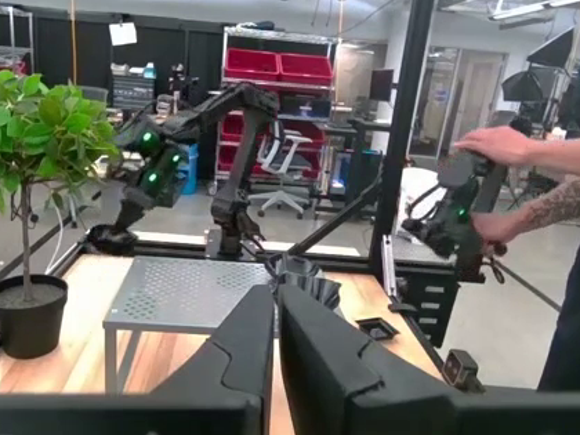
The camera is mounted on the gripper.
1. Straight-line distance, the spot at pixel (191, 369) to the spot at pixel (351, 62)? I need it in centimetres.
494.5 centimetres.
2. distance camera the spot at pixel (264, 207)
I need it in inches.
163.5 inches.
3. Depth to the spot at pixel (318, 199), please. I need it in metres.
4.375 metres.
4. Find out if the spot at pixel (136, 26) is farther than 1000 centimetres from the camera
No.
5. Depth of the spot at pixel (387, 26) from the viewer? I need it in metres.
4.800 metres.
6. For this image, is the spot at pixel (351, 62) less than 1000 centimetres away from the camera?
Yes.
